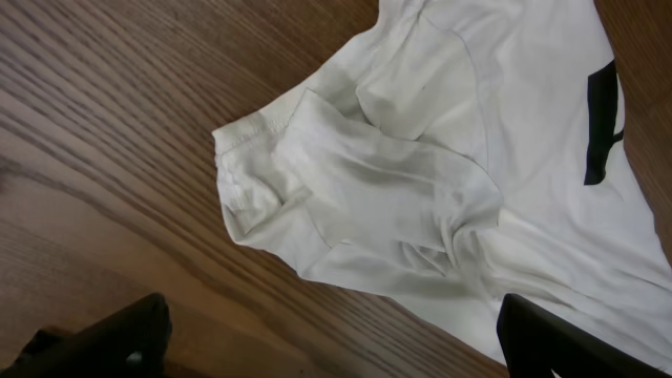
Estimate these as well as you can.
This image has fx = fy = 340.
Q: Would a 68 mm advance of the TCP along its approach vector fall short of the cloth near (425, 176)? Return a boolean.
A: True
Q: Test item: indicate whether the cloth is located left or right of the gripper.
A: Right
